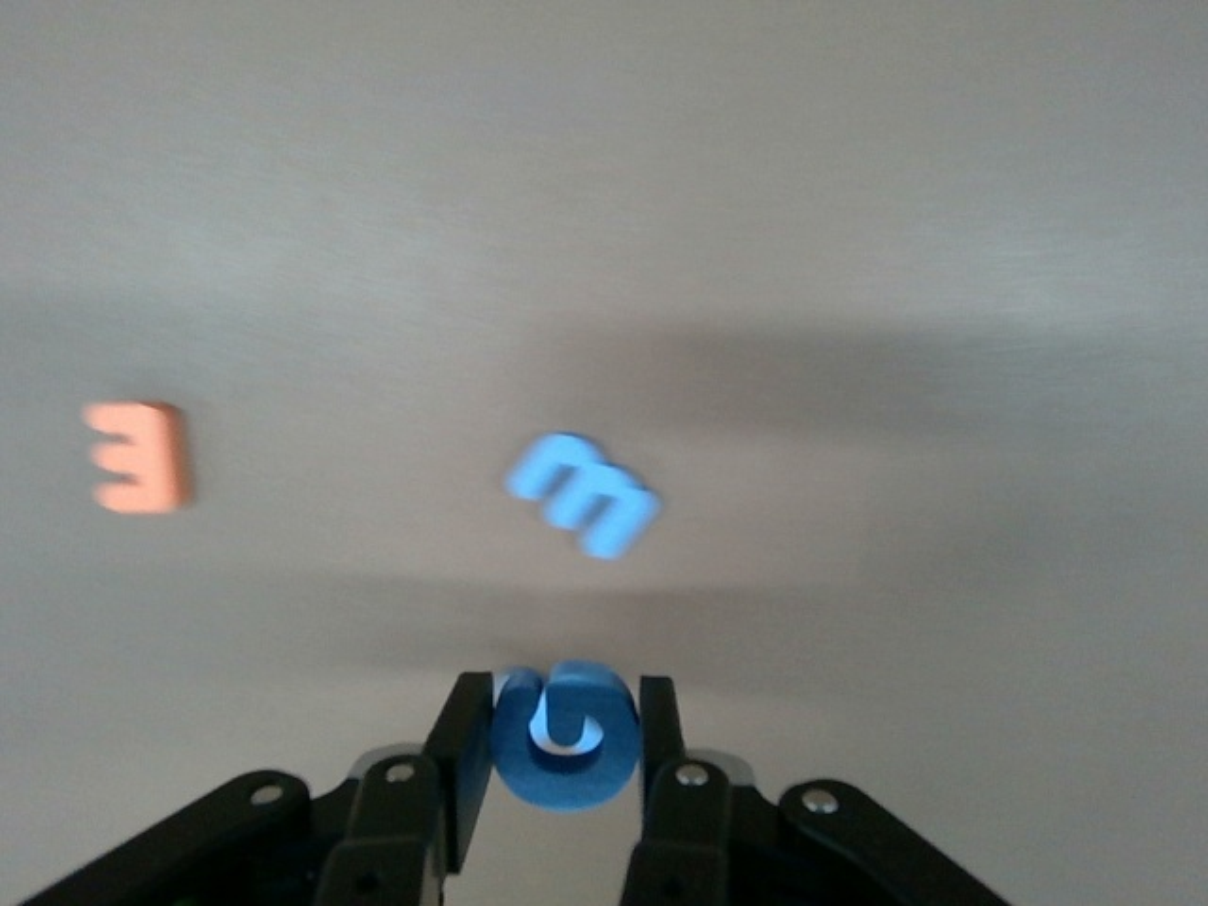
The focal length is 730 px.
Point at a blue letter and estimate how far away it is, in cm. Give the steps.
Location: (561, 738)
Edges: (551, 672), (579, 808)
Span in pixels = sqrt((579 - 551)**2 + (808 - 672)**2) = 139 px
Real span ~ 2.8 cm
Distance from the camera = focal length * real span / span in pixels = 730 * 2.8 / 139 = 14.7 cm
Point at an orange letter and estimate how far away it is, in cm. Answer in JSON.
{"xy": [140, 457], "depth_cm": 21.0}
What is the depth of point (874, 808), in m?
0.109
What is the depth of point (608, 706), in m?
0.147
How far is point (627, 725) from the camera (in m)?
0.148
